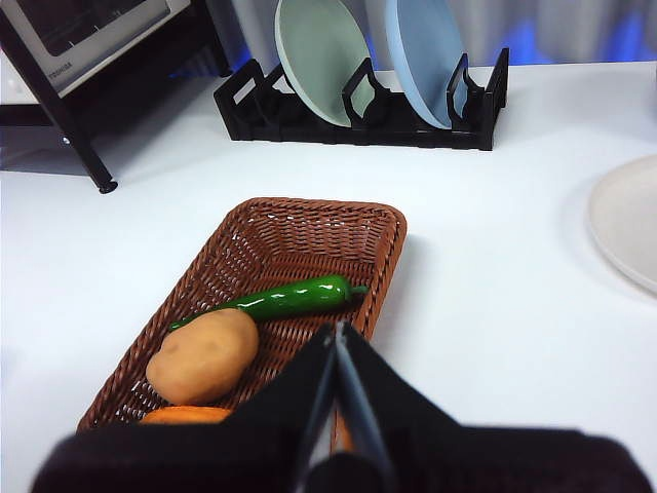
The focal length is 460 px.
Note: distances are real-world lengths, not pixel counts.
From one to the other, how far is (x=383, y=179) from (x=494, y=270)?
0.201 meters

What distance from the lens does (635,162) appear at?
48.0 cm

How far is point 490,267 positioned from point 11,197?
2.406ft

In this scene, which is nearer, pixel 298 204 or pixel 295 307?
pixel 295 307

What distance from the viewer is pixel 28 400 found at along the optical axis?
445 mm

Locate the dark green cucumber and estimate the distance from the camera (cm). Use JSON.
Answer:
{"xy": [276, 302], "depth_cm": 41.8}

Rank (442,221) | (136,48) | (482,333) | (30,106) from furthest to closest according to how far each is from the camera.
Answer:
1. (136,48)
2. (30,106)
3. (442,221)
4. (482,333)

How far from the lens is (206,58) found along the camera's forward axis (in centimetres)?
91.6

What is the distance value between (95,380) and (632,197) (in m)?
0.558

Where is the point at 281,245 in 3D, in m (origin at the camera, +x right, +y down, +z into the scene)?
(-0.060, 0.001, 0.501)

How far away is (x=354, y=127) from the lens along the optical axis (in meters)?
0.644

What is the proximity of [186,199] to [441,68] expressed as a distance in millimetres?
389

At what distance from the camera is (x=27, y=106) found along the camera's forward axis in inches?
25.68

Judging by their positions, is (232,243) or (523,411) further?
(232,243)

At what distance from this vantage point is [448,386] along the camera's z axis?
0.373 m

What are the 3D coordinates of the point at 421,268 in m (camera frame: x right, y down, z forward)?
(0.086, 0.024, 0.468)

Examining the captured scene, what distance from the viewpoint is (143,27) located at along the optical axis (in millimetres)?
727

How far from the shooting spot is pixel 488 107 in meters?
0.554

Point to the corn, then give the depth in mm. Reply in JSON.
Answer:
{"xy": [186, 414], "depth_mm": 317}

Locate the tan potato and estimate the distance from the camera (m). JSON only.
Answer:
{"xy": [203, 355], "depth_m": 0.356}
